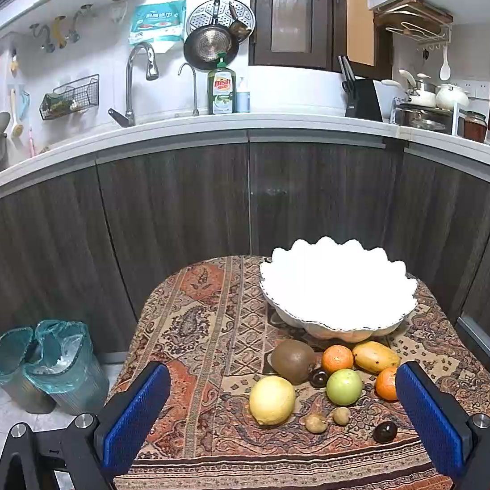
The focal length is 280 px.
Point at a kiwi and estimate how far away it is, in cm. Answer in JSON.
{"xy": [291, 359], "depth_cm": 35.3}
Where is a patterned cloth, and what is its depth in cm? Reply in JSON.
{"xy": [215, 486], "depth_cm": 23.5}
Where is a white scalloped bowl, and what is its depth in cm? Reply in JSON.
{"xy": [329, 288], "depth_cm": 55.0}
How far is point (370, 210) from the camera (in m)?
0.802
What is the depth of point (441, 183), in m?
0.559
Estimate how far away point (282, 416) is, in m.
0.293
